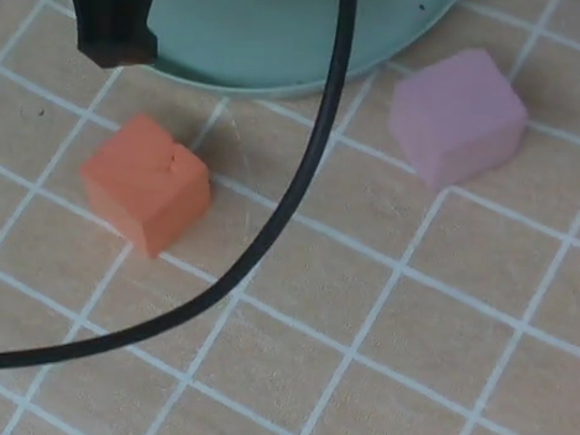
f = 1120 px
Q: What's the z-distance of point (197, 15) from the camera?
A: 489 mm
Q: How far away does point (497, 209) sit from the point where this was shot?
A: 452 mm
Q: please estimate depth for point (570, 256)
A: 444 mm
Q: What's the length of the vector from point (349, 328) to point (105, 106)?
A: 140 mm
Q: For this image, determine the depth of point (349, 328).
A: 430 mm
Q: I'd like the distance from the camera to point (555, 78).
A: 477 mm
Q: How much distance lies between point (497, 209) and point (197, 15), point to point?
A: 151 mm
